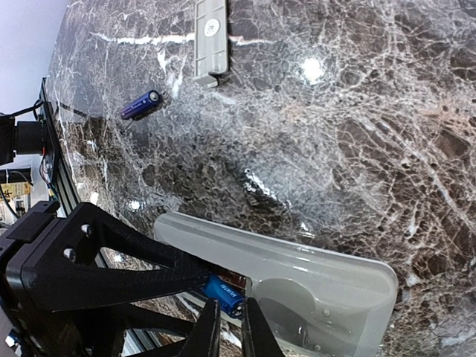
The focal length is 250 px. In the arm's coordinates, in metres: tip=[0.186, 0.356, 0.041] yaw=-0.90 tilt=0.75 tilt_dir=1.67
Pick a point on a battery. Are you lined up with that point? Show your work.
Battery: pixel (151, 100)
Going straight down, the gripper lands at: (270, 280)
Gap right in the image ≈ -0.085 m
Gap up in the image ≈ 0.099 m
Image right, in the arm's axes = (cos(yaw), sin(yaw)) = (cos(-0.90), sin(-0.90)) = (0.622, -0.783)
Image up, in the arm's axes = (-sin(yaw), cos(yaw)) = (0.783, 0.622)
Move = gap right × image right + gap up × image up = -0.085 × (0.622, -0.783) + 0.099 × (0.783, 0.622) = (0.025, 0.128) m
Goal = tip + move = (0.186, 0.356) + (0.025, 0.128) = (0.211, 0.484) m
Distance to move = √(0.025² + 0.128²) = 0.130 m
Lined up (within 0.02 m)? 0.130 ≥ 0.02, so no
